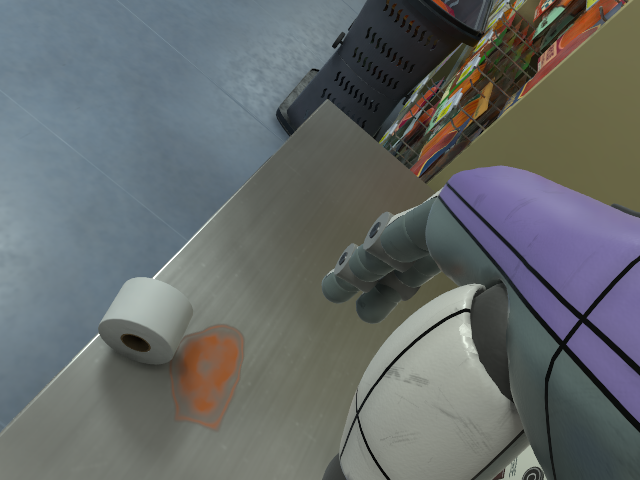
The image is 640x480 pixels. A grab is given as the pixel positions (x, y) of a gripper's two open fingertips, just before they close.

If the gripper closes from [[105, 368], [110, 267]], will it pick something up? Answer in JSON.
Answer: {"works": false, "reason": "slips"}

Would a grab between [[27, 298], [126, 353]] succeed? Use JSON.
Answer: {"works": false, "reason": "finger_hits_object"}

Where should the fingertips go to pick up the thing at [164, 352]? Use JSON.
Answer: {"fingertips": [[102, 301], [187, 345]]}

